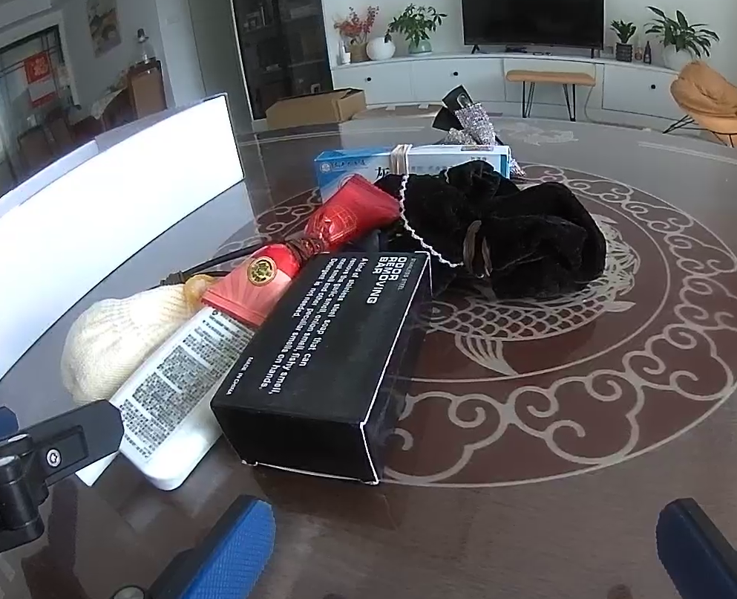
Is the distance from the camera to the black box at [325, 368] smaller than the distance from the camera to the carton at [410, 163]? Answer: Yes.
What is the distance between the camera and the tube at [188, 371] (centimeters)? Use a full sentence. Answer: The distance between the lens and the tube at [188, 371] is 18.1 cm.
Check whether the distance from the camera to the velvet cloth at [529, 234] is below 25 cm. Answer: Yes.
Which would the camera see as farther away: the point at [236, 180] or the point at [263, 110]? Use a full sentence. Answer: Comparing the point at [236, 180] with the point at [263, 110], the object at greater depth is the point at [263, 110].
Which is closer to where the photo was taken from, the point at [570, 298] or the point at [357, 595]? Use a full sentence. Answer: The nearer to the camera, of the point at [570, 298] and the point at [357, 595], is the point at [357, 595].
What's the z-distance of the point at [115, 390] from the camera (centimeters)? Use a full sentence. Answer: The point at [115, 390] has a depth from the camera of 18.7 cm.
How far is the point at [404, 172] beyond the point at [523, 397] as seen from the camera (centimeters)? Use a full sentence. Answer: Along the viewing axis, the point at [404, 172] lies beyond the point at [523, 397] by 14.8 cm.
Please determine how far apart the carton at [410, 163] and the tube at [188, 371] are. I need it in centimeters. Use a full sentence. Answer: The straight-line distance between the carton at [410, 163] and the tube at [188, 371] is 20.6 cm.
